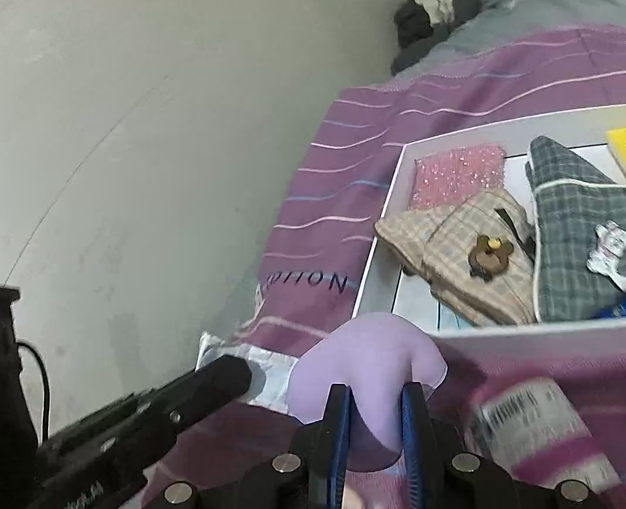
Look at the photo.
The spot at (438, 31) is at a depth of 649 mm.
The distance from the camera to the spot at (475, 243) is 184 mm.
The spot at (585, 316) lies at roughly 131 mm from the camera.
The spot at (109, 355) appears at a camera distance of 382 mm.
